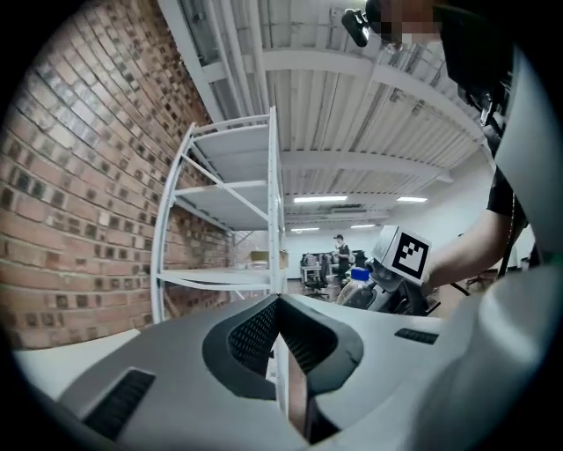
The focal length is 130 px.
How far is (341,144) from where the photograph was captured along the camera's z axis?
201.5 cm

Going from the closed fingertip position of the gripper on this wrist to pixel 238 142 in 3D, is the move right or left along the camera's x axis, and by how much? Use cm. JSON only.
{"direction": "left", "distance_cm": 29.6}

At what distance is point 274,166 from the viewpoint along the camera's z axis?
0.552 metres

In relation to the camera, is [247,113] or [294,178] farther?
[294,178]

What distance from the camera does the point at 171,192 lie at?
58.3 centimetres

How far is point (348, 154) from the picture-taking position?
7.091 feet

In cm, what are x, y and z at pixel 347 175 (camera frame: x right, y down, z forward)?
(157.9, -114.8, 291.0)

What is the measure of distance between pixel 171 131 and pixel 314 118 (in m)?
1.796

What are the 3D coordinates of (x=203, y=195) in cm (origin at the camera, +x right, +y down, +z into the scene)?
(-41.2, -15.1, 64.2)

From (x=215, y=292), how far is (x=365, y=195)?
4.389 metres

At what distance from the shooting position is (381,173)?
2.667 m

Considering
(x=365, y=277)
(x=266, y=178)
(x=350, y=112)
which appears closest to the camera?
(x=365, y=277)

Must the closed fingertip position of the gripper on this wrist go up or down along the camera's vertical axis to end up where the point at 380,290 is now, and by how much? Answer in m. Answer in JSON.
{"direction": "down", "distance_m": 0.047}

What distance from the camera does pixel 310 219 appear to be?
16.227 feet

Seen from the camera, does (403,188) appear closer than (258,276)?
No

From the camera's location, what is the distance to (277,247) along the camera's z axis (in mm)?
473

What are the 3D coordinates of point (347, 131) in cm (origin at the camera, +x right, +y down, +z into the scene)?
(106.0, -146.2, 174.3)

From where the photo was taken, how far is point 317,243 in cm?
518.8

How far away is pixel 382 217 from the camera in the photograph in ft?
14.502

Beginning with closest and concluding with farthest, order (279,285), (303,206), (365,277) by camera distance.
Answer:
(365,277) < (279,285) < (303,206)

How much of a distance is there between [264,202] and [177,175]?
52.9 cm

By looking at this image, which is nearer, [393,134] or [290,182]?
[393,134]

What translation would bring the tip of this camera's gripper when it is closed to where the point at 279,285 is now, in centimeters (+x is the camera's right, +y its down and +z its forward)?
(-1.5, 16.0, 32.0)

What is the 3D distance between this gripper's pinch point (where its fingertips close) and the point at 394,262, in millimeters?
142

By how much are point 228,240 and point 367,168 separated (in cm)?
266.3

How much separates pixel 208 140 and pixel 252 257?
91.8cm

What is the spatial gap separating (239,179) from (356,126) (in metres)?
1.945
